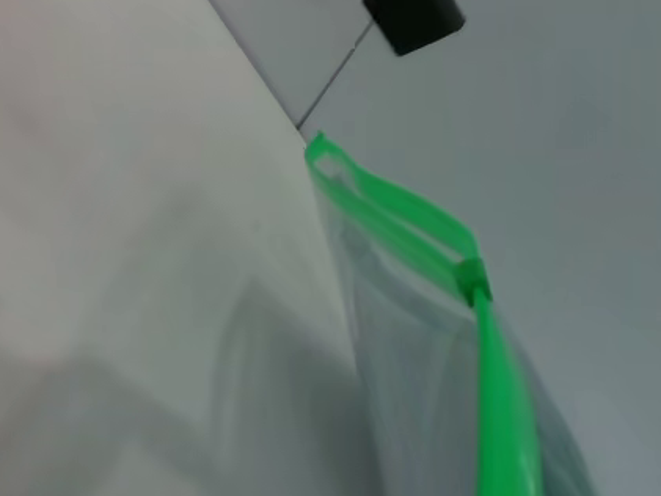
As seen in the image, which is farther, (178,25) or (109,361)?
(178,25)

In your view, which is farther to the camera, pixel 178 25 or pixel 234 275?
pixel 178 25

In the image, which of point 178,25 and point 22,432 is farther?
point 178,25

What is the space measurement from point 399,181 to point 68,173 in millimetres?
210

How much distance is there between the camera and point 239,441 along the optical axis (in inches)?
14.05

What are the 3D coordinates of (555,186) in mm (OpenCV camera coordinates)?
(114, -31, 477)

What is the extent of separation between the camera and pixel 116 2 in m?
0.542

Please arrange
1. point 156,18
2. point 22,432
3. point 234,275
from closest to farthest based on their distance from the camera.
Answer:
point 22,432
point 234,275
point 156,18

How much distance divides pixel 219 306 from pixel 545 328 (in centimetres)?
17.2

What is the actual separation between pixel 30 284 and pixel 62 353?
0.030 meters

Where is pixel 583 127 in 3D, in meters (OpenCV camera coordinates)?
(0.125, -0.059, 0.466)

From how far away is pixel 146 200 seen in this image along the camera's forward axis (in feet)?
1.393

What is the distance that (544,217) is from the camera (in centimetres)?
48.1

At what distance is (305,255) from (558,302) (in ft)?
0.423

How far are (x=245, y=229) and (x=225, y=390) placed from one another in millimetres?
110

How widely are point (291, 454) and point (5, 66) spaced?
212 millimetres

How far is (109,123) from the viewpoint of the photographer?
0.447 m

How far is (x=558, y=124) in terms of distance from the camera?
1.563 ft

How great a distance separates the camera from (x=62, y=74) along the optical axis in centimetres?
45.1

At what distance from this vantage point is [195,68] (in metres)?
0.550

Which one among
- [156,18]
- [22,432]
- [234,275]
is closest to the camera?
[22,432]

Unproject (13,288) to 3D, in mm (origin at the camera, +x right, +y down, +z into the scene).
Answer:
(-111, 14, 339)

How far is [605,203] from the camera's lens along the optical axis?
1.496 ft
